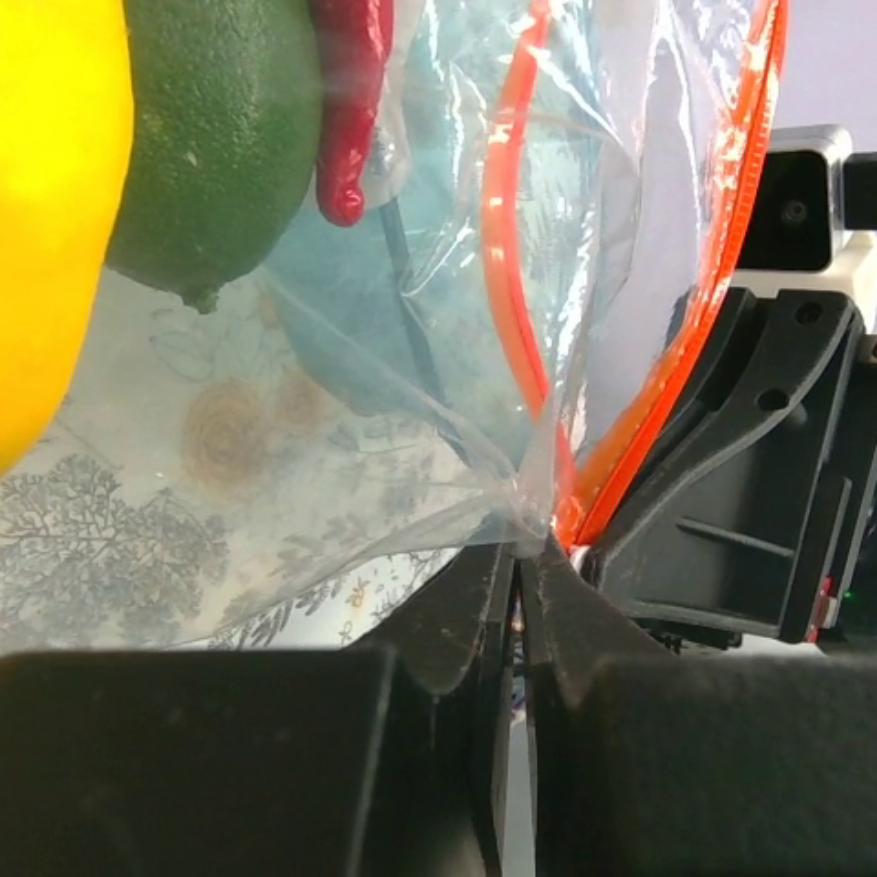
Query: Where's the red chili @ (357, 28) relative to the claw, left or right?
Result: left
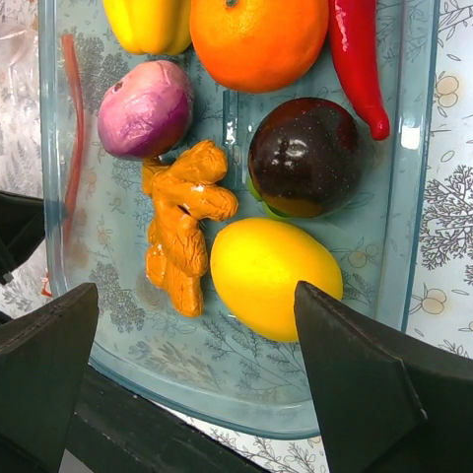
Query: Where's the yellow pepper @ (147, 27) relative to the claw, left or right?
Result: left
